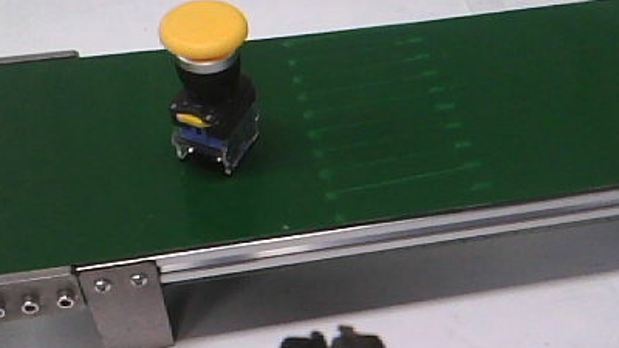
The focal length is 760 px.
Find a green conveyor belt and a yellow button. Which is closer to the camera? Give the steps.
Green conveyor belt: pixel (51, 167), depth: about 36.9 cm
Yellow button: pixel (201, 30), depth: about 32.3 cm
Compare the depths: 32.3 < 36.9
Answer: yellow button
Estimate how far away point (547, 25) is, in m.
0.455
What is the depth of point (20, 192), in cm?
35.8
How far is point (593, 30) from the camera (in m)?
0.452
